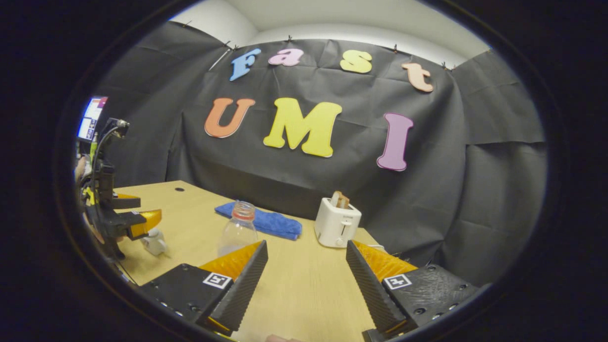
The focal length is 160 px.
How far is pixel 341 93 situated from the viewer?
734 millimetres

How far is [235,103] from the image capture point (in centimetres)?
87.2

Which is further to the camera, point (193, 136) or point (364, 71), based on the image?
point (193, 136)

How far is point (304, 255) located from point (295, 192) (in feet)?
1.257

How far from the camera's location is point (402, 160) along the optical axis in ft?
2.046

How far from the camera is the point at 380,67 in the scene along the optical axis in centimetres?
68.0

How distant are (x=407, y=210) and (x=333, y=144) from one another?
519mm

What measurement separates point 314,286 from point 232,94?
1.203m

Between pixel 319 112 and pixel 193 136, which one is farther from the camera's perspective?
pixel 193 136

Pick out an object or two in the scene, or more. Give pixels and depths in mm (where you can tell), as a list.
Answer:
- teapot (153, 244)
- bottle (238, 230): 181 mm

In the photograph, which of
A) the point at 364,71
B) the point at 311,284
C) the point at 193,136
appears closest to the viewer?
the point at 311,284

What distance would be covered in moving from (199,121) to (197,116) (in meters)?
0.064

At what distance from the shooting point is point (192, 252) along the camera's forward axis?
0.267m

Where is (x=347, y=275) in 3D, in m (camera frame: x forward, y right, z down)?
(0.340, 0.117, 0.330)

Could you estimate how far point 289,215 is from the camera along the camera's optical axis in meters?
0.795

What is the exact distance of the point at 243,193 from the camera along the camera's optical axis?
0.826 metres

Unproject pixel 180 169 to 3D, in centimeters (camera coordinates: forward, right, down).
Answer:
(93.6, -94.4, -1.4)

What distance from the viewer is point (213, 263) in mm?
83
